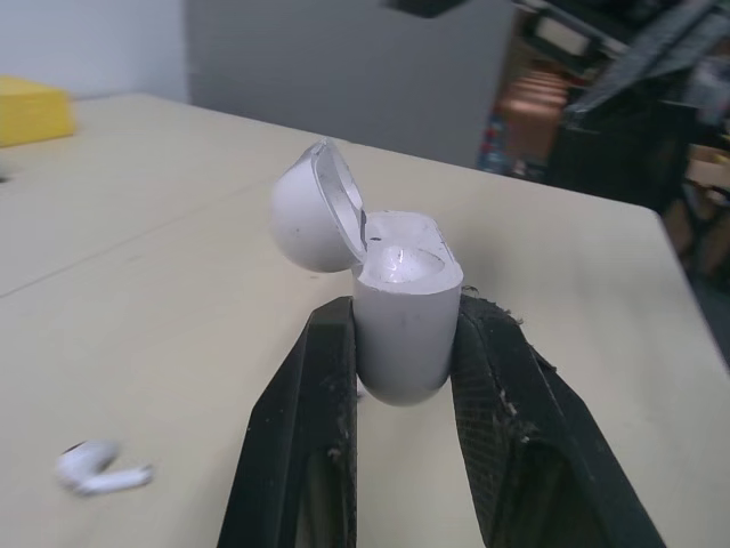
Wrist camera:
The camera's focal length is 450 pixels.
When the spot at pixel (x=146, y=494) and the case @ (x=402, y=301) are compared by camera distance, the farther is the spot at pixel (x=146, y=494).
A straight line from the spot at pixel (x=434, y=252) to the case @ (x=402, y=301) would be 15 mm long.
The Euclidean distance from the spot at pixel (x=432, y=325) to the spot at pixel (x=146, y=494) measures 147 mm.
From the spot at pixel (x=430, y=256) to the spot at pixel (x=280, y=393) it is 37 mm.
The depth of the spot at pixel (x=432, y=325) is 78 mm.
Between the spot at pixel (x=165, y=223) and the spot at pixel (x=280, y=393), the one closer to the camera is the spot at pixel (x=280, y=393).
The spot at pixel (x=430, y=256) has a depth from the camera of 84 mm.
The 3D distance between the spot at pixel (x=165, y=223) and the spot at pixel (x=397, y=226) comes to 318 mm.
